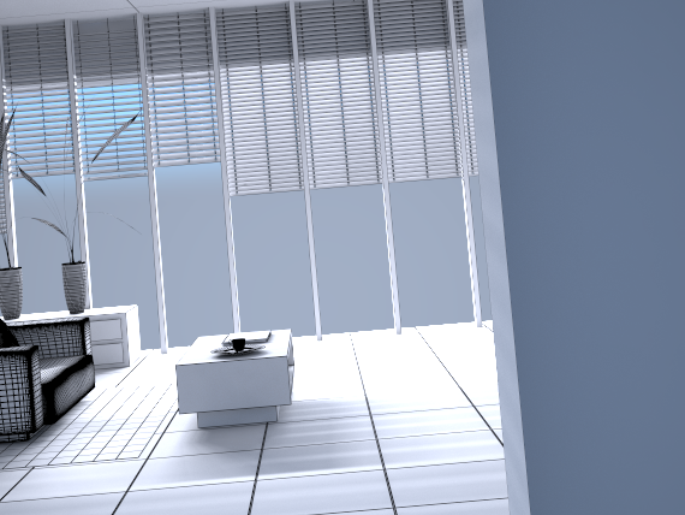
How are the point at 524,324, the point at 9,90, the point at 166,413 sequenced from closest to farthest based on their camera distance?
the point at 524,324, the point at 166,413, the point at 9,90

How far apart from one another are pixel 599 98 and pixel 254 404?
11.4ft

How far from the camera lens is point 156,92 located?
31.2ft

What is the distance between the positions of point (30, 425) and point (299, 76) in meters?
4.34

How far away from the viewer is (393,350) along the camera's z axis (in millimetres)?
8639

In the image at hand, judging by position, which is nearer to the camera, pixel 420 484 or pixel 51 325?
pixel 420 484

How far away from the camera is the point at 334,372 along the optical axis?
25.8 feet

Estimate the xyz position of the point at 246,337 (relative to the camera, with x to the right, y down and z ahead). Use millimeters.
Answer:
(-622, 512, 6977)

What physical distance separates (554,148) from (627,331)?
61 centimetres

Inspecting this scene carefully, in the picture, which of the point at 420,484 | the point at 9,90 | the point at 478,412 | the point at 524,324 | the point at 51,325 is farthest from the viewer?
the point at 9,90

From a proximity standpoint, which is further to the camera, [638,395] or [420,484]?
[420,484]

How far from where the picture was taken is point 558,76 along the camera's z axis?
329 centimetres

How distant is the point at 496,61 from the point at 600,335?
35.6 inches

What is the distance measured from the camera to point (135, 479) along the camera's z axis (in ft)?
17.4

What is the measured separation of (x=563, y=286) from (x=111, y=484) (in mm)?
2803

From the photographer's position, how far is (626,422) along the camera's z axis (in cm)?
336

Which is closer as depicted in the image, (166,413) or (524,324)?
(524,324)

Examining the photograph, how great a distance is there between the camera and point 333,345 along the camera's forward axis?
9173 mm

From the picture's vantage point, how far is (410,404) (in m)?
6.51

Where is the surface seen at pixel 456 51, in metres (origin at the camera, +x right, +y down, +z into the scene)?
(1.02, -1.85, 9.42)

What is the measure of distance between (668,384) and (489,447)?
210 centimetres

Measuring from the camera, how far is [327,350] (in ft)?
29.3

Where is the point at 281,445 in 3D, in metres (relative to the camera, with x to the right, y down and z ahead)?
(-0.32, 0.98, 5.74)
